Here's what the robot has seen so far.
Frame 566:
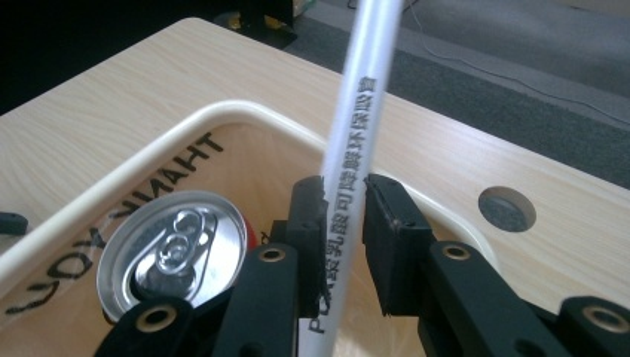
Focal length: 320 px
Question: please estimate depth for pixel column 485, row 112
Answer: 51.0 inches

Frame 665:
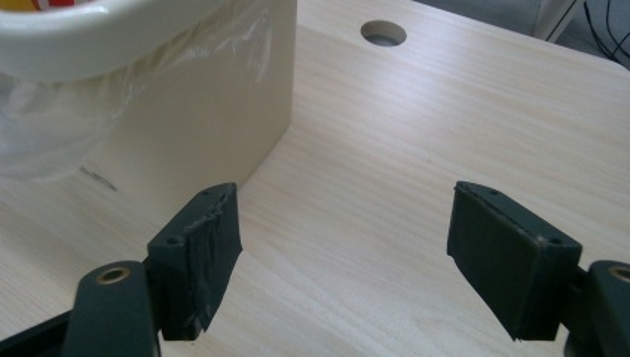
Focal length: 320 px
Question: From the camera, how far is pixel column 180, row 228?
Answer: 2.8 inches

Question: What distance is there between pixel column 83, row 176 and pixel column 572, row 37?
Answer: 79.2 inches

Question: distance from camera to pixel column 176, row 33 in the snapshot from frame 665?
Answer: 4.4 inches

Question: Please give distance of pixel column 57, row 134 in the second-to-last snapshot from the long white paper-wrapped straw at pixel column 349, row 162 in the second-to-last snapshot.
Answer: 16.5 inches

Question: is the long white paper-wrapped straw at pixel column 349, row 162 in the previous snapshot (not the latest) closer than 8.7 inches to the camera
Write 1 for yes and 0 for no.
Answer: 1

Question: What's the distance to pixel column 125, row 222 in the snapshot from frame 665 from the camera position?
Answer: 8.4 inches

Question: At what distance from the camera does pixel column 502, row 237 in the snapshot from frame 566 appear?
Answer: 10.9 inches

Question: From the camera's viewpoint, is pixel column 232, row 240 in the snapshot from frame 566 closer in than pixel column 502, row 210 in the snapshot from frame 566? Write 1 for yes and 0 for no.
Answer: 1

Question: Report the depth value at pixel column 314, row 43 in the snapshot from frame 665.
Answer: 13.0 inches

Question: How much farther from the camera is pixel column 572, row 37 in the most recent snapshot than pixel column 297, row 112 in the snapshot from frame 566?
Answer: 44.8 inches

